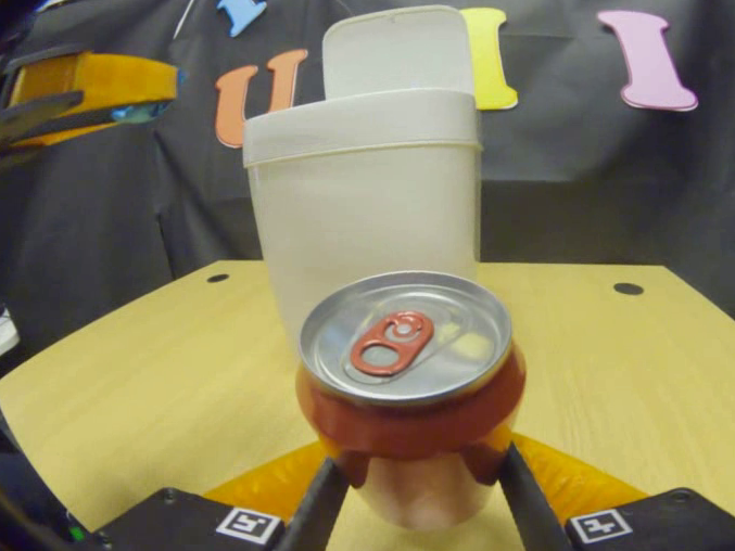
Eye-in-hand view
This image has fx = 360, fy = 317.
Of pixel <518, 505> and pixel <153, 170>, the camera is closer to pixel <518, 505>.
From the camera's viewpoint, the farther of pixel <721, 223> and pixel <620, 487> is pixel <721, 223>.
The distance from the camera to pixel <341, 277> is 0.281 metres.
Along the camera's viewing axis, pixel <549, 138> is 0.538 metres out.
